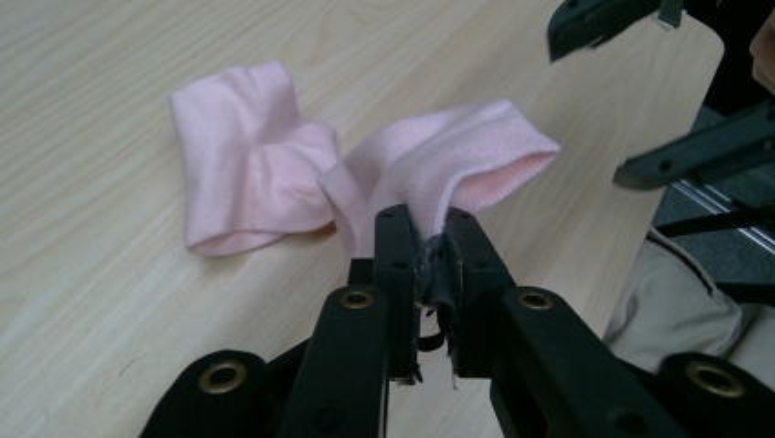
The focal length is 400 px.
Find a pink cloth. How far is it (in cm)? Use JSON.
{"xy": [260, 152], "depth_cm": 20.7}
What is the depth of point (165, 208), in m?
0.21
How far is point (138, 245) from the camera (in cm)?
19.6
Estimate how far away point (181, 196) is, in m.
0.21
